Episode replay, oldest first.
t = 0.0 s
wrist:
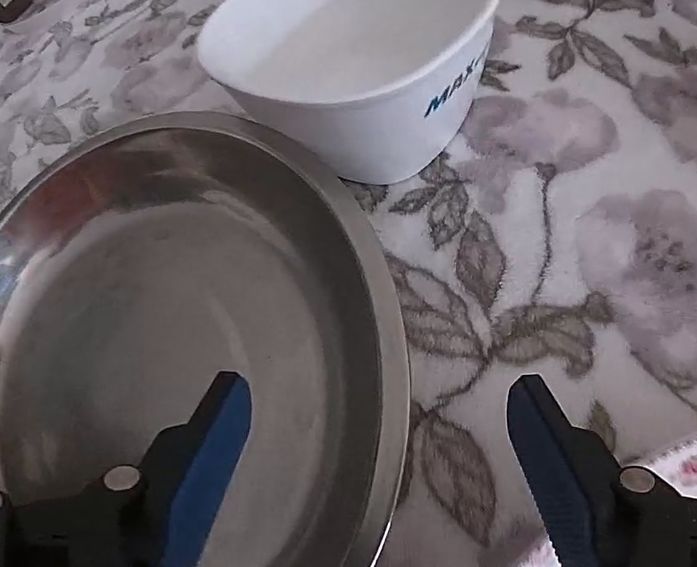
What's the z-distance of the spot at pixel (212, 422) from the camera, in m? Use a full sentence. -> From where the picture was taken, the spot at pixel (212, 422) is about 0.088 meters away.
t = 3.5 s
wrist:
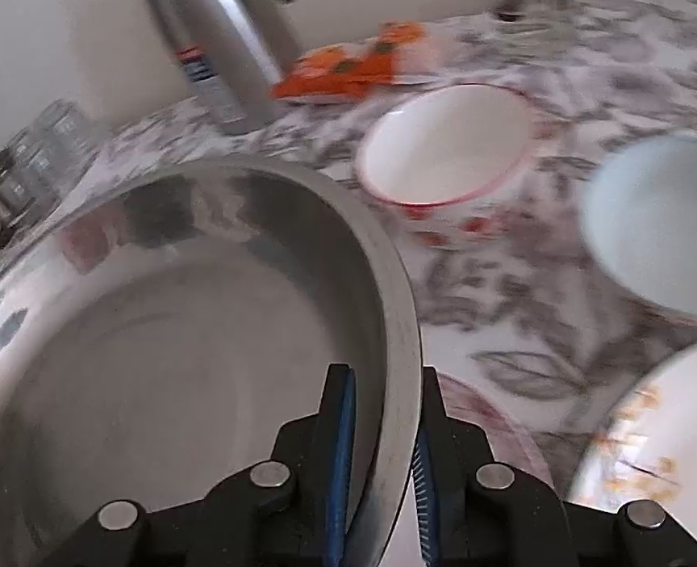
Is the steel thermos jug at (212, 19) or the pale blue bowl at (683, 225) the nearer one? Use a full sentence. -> Of the steel thermos jug at (212, 19) and the pale blue bowl at (683, 225), the shallower in depth is the pale blue bowl.
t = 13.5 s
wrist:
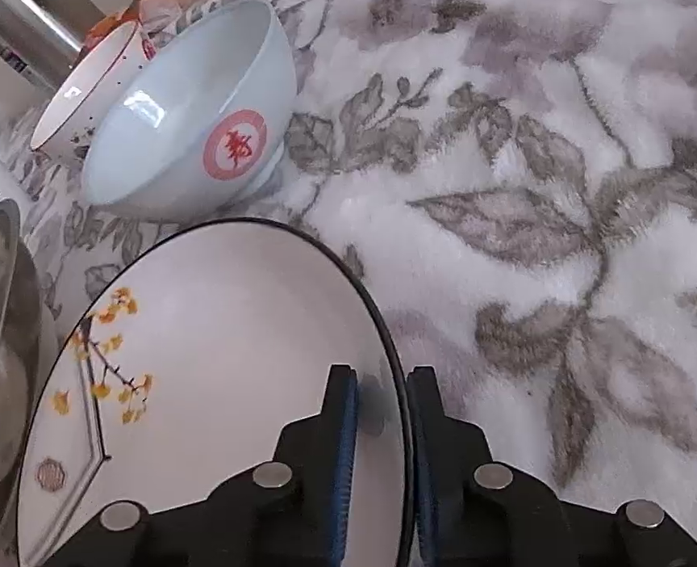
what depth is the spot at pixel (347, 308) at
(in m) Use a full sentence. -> Seen from the camera, the spot at pixel (347, 308) lies at a depth of 0.130 meters.
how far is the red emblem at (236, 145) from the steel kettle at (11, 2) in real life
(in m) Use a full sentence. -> Measured point to point, the steel kettle at (11, 2) and the red emblem at (236, 145) are 0.499 meters apart.
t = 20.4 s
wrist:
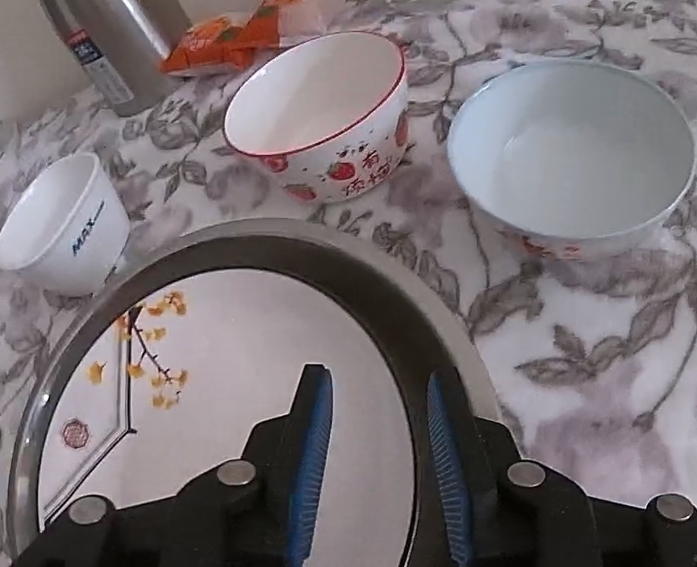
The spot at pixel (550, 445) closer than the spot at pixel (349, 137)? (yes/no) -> Yes.
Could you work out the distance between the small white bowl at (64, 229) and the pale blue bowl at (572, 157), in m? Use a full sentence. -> A string stretched from the small white bowl at (64, 229) to the pale blue bowl at (572, 157) would measure 0.314 meters.
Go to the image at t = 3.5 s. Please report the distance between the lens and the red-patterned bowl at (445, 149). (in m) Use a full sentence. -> The red-patterned bowl at (445, 149) appears at a camera distance of 0.340 meters.
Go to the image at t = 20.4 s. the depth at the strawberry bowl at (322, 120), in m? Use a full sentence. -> The depth of the strawberry bowl at (322, 120) is 0.329 meters.
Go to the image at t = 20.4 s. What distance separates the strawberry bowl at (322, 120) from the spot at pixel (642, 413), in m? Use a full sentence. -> Measured point to point, the strawberry bowl at (322, 120) and the spot at pixel (642, 413) are 0.266 meters apart.
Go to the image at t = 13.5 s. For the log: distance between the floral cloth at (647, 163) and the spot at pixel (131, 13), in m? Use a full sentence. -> From the floral cloth at (647, 163) to the spot at pixel (131, 13) it is 0.480 meters.
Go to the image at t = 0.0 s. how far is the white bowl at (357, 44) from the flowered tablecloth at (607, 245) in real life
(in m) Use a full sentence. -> The flowered tablecloth at (607, 245) and the white bowl at (357, 44) sit about 0.154 meters from each other.
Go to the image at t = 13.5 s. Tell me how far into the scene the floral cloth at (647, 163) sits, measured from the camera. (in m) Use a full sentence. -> The distance from the camera to the floral cloth at (647, 163) comes out to 0.122 meters.
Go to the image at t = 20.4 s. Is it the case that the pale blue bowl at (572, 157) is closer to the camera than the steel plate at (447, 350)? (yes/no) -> No.
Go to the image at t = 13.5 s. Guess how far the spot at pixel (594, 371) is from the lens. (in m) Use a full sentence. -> Along the camera's viewing axis, the spot at pixel (594, 371) is 0.110 meters out.
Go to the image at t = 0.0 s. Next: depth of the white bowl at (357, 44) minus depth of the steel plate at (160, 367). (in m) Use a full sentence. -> The offset in depth of the white bowl at (357, 44) relative to the steel plate at (160, 367) is 0.040 meters.
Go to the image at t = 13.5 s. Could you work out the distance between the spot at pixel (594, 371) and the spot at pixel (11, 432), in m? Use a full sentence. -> Taking depth into account, the spot at pixel (594, 371) and the spot at pixel (11, 432) are 0.218 meters apart.
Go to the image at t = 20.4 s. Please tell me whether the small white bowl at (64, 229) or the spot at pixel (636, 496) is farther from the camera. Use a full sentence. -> Of the small white bowl at (64, 229) and the spot at pixel (636, 496), the one sitting further away is the small white bowl at (64, 229).
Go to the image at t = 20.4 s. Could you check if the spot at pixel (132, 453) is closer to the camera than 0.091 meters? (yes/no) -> No.
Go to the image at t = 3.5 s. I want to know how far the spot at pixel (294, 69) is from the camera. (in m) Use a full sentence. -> The distance from the camera to the spot at pixel (294, 69) is 0.478 meters.
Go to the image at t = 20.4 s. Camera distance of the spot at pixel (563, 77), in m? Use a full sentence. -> The z-distance from the camera to the spot at pixel (563, 77) is 0.225 meters.
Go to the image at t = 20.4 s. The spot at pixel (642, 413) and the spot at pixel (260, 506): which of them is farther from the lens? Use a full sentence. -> Of the two, the spot at pixel (642, 413) and the spot at pixel (260, 506), the farther is the spot at pixel (642, 413).
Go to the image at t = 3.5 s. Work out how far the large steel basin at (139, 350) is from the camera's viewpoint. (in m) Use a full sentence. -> The image puts the large steel basin at (139, 350) at a depth of 0.195 meters.
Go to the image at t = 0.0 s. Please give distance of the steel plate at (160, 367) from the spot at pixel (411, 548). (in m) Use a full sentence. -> The straight-line distance between the steel plate at (160, 367) and the spot at pixel (411, 548) is 0.117 meters.
